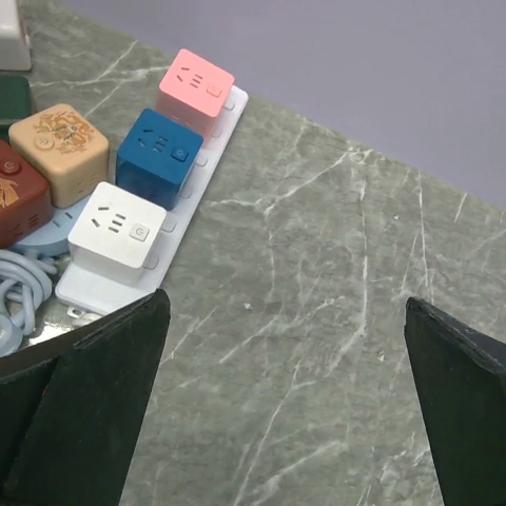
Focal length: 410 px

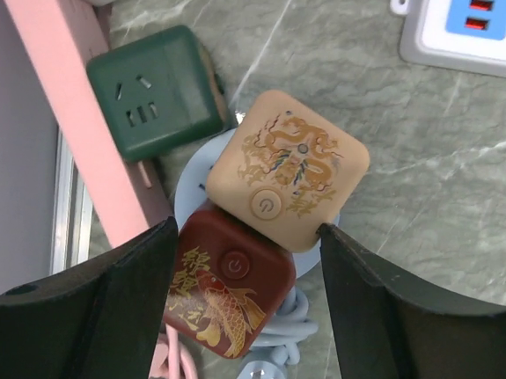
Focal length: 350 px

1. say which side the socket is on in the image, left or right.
right
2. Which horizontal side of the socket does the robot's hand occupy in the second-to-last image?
right
